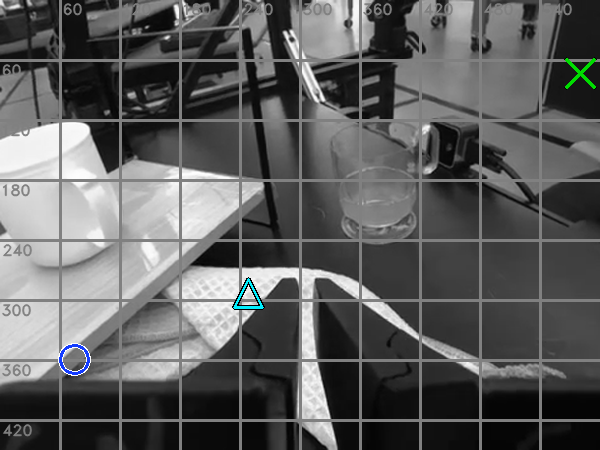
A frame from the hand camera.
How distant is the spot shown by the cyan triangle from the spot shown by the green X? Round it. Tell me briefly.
I get 248 cm.
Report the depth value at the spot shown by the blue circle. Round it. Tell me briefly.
Roughly 24 cm from the viewpoint.
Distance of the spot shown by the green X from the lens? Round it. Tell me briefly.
213 cm.
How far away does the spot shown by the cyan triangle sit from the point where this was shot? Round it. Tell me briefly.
It's 29 cm away.
